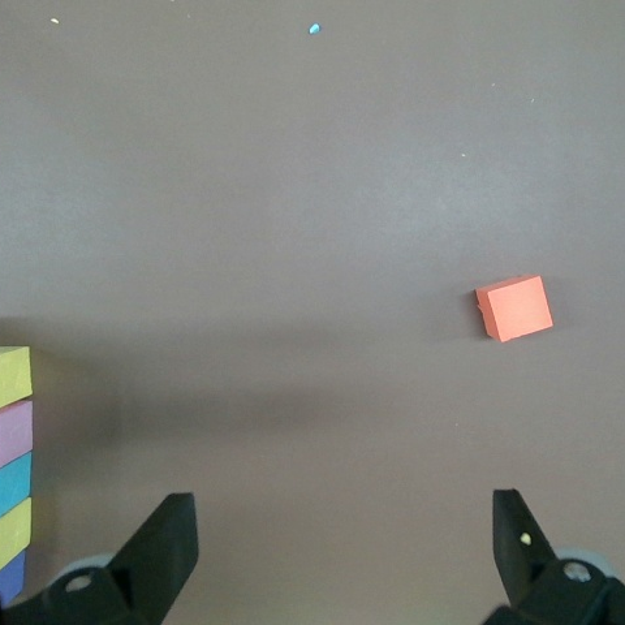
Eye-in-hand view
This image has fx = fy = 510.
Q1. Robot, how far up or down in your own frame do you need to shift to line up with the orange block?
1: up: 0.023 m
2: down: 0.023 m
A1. 1: up: 0.023 m

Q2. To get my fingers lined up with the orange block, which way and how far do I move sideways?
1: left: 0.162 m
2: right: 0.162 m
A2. 2: right: 0.162 m

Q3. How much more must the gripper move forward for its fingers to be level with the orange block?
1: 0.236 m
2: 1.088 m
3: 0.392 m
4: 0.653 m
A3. 3: 0.392 m

